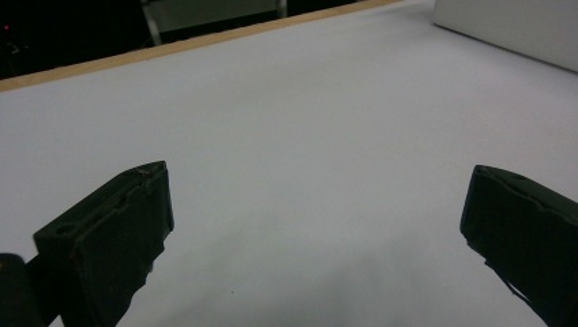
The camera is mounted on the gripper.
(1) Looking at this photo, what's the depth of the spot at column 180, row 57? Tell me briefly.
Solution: Around 36.3 centimetres.
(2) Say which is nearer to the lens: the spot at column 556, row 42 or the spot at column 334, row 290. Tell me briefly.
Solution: Looks like the spot at column 334, row 290.
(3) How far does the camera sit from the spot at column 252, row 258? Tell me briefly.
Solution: Its depth is about 16.3 centimetres.
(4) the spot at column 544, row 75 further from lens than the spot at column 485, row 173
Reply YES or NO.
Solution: YES
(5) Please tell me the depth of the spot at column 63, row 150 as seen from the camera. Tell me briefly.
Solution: Roughly 23.3 centimetres from the viewpoint.
